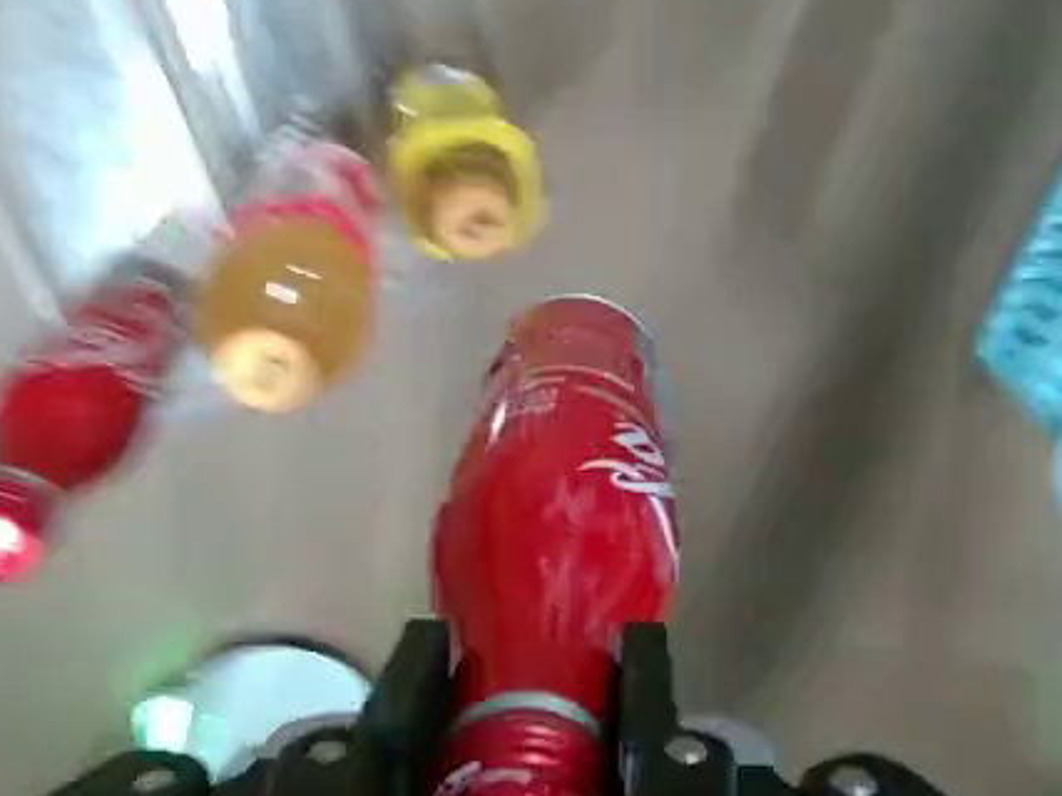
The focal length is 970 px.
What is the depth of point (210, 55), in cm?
53.3
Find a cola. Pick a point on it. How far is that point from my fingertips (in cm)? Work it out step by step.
Where the fingertips would meet: pixel (537, 670), depth ≈ 15.6 cm
Cola: pixel (555, 521), depth ≈ 16.2 cm
Forward = object depth - fingertip depth = 16.2 - 15.6 = 0.6 cm
Right of the fingertips ≈ 0.3 cm
Down from the fingertips ≈ -2.3 cm
Straight-line distance = √(forward² + right² + down²) = √(0.6² + 0.3² + (-2.3)²) = 2.4 cm
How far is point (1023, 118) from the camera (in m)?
0.64
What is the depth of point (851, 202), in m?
0.64
